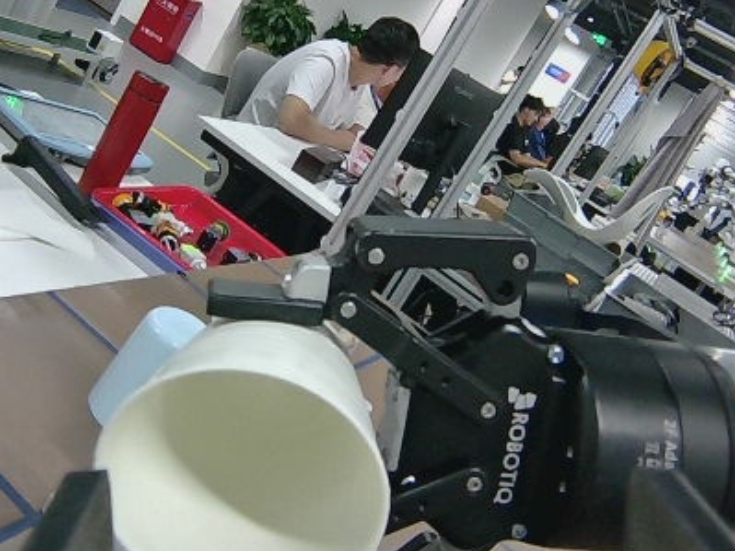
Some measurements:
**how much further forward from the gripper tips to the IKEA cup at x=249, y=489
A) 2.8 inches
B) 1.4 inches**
A) 2.8 inches

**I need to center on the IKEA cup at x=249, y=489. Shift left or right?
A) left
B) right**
A) left

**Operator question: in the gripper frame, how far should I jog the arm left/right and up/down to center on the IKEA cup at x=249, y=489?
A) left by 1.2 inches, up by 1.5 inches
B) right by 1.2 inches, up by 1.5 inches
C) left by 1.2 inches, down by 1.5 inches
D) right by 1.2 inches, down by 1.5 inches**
C) left by 1.2 inches, down by 1.5 inches

